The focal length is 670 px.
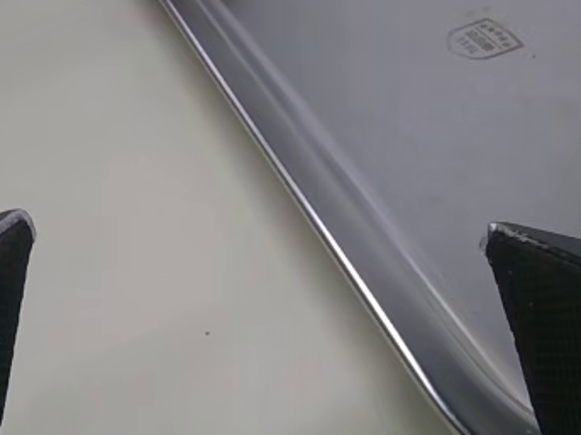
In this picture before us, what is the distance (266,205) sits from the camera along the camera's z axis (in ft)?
0.655

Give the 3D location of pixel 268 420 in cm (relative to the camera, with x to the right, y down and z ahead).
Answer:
(-0.6, 4.7, 15.7)

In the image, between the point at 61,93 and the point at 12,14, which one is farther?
the point at 12,14

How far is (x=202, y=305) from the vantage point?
0.177 meters

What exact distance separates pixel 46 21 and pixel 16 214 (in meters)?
0.204

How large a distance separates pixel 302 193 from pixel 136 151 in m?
0.072

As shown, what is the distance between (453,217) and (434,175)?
1.6 cm

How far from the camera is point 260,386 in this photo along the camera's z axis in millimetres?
162

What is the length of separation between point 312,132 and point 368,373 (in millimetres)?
85

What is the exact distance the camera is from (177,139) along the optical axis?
0.719 ft

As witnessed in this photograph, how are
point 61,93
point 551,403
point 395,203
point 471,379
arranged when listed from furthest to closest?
1. point 61,93
2. point 395,203
3. point 471,379
4. point 551,403

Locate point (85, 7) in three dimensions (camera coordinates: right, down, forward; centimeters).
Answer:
(-8.9, -9.1, 27.7)

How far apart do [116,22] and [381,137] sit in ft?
0.416

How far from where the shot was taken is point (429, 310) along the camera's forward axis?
151 millimetres

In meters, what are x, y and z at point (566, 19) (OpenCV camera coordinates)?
(0.100, -0.073, 0.251)

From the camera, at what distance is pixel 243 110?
193mm

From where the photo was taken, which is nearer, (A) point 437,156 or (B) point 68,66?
(A) point 437,156

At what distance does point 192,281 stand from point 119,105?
8.4 centimetres

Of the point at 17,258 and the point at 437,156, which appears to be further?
the point at 437,156

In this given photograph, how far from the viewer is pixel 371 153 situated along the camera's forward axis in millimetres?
211

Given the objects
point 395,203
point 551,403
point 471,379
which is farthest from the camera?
point 395,203

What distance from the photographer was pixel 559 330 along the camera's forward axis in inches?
3.45

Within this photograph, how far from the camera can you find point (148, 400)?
0.160 m
